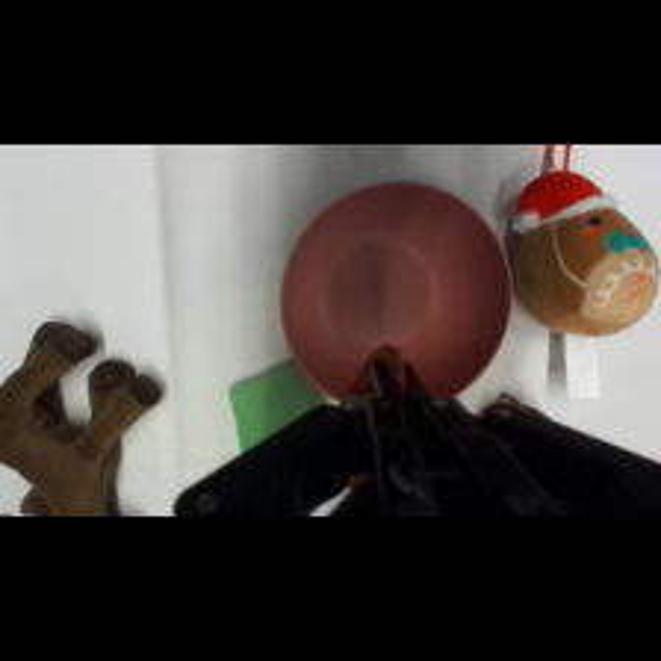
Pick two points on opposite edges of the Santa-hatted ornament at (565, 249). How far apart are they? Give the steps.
Physical span ≈ 12.1 cm
Edge pixels: (520, 198), (630, 322)
Span in pixels = √((630 − 520)² + (322 − 198)²) = 166 px
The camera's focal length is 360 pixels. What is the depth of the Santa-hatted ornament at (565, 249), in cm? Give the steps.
Depth = focal length × physical span ÷ span in pixels = 360 × 12.1 ÷ 166 = 26.2 cm
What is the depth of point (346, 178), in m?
0.308
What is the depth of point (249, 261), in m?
0.315
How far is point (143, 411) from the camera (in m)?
0.308
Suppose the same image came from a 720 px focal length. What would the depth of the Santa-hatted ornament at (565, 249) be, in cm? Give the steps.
Depth = focal length × physical span ÷ span in pixels = 720 × 12.1 ÷ 166 = 52.5 cm
